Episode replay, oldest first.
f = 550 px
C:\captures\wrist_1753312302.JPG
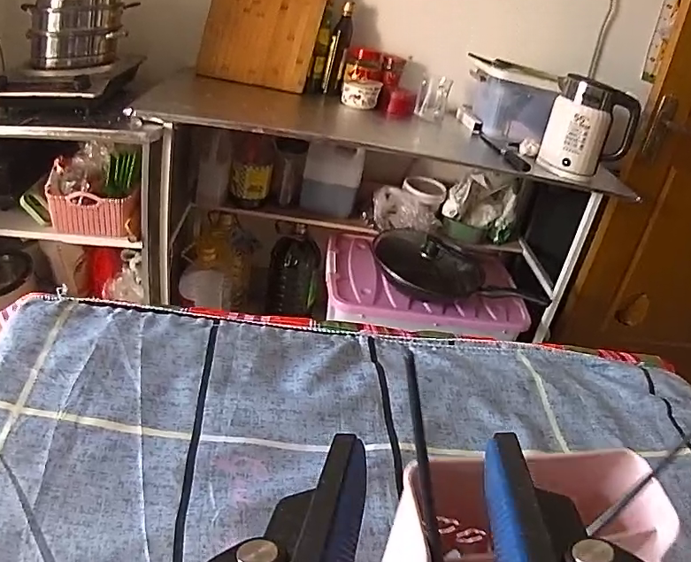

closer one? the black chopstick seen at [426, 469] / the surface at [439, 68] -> The black chopstick seen at [426, 469].
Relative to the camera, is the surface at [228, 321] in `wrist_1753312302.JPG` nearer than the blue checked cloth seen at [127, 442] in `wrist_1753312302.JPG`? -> No.
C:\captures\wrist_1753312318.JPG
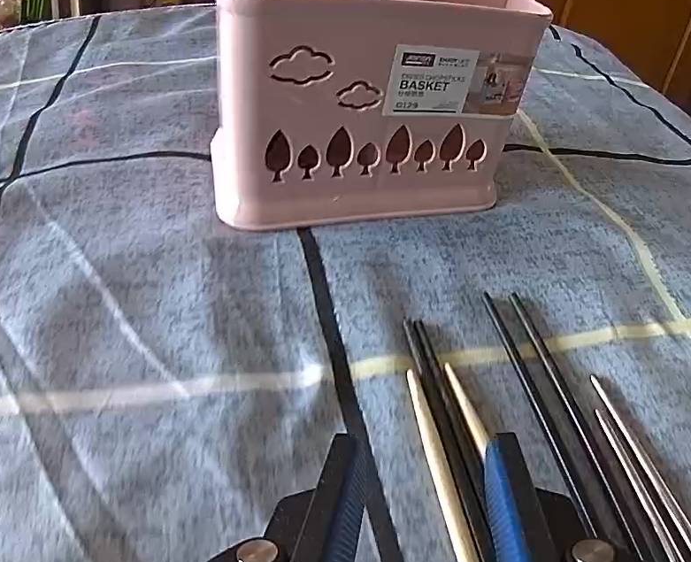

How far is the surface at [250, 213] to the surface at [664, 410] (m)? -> 0.20 m.
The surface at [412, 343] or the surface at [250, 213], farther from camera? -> The surface at [250, 213].
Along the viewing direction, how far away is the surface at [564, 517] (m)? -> 0.08 m.
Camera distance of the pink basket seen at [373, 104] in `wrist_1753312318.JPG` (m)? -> 0.23 m.
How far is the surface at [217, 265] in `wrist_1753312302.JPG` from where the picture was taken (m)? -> 1.49 m.
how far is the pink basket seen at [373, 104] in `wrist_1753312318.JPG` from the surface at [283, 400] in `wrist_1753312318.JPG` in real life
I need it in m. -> 0.13 m.
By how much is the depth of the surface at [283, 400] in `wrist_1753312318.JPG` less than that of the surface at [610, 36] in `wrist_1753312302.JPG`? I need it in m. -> 1.23 m.
